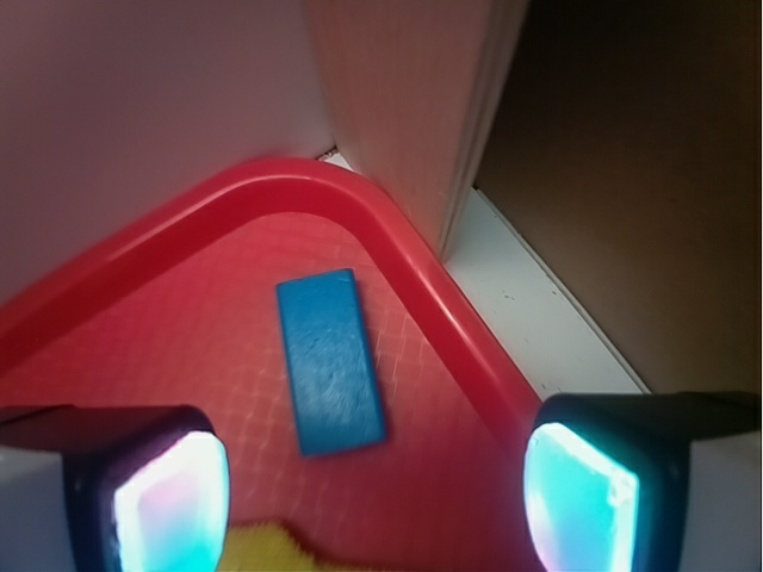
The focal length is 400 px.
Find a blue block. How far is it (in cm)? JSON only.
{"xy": [332, 375], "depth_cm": 13.9}
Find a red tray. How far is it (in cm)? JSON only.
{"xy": [160, 316], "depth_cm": 16.3}
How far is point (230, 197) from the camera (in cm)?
16.6
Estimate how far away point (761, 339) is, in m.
0.093
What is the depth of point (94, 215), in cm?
15.2
